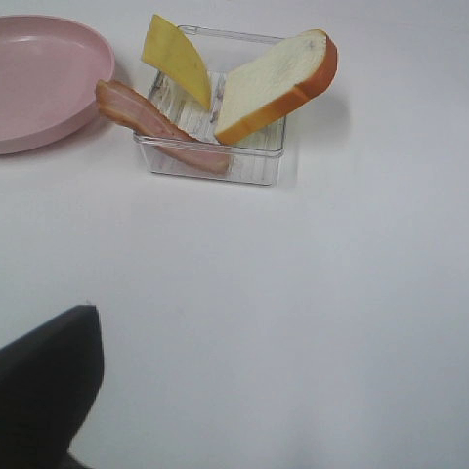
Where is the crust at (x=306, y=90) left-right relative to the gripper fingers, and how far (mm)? 10 millimetres to the right
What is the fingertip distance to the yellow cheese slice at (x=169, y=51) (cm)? about 44.1 centimetres
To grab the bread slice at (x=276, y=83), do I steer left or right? left
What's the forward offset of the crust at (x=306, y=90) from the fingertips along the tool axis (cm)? about 33.9 centimetres
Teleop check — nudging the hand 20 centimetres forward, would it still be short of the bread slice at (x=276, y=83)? yes
